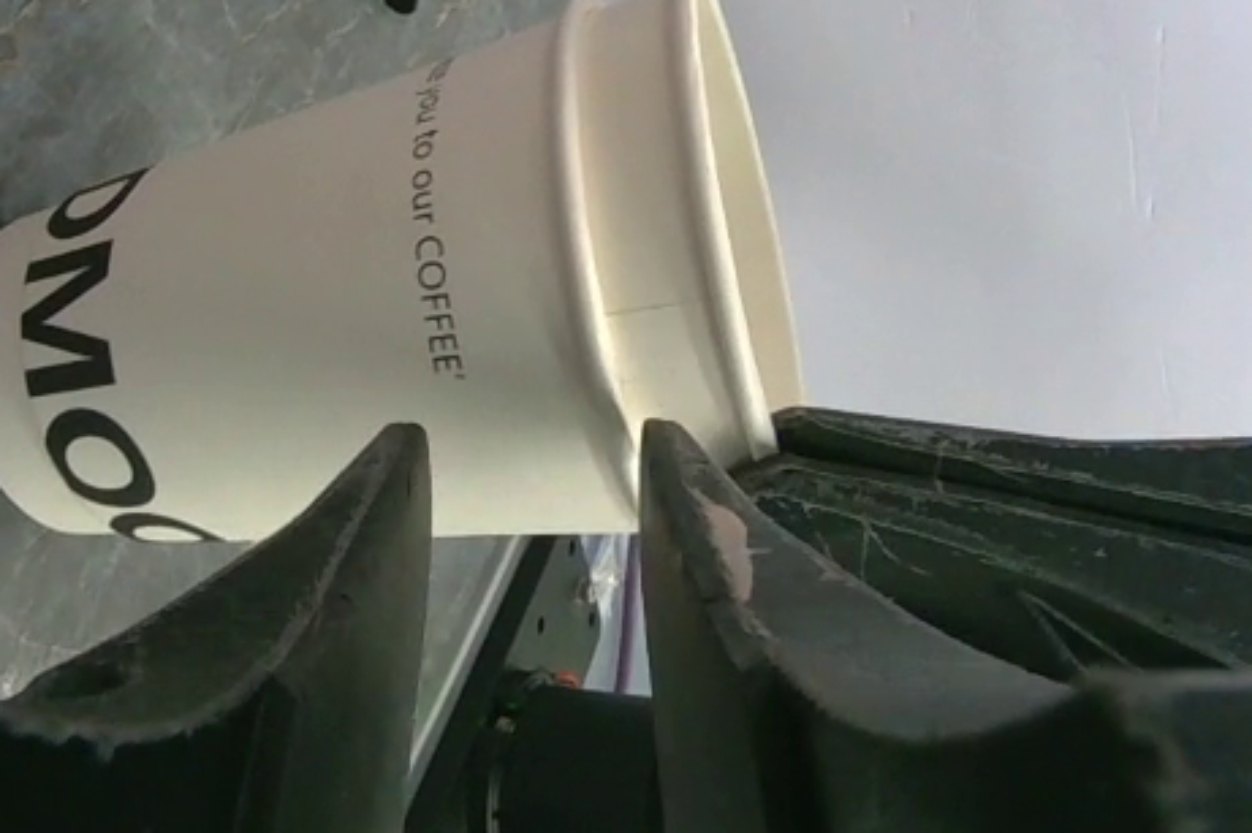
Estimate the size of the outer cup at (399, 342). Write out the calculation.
True size ≈ 14.0 cm
Endpoints: (10, 493), (767, 201)
Apparent size = √((767 − 10)² + (493 − 201)²) = 811 px
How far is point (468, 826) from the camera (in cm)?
36.9
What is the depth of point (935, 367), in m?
0.62
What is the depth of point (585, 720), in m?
0.38
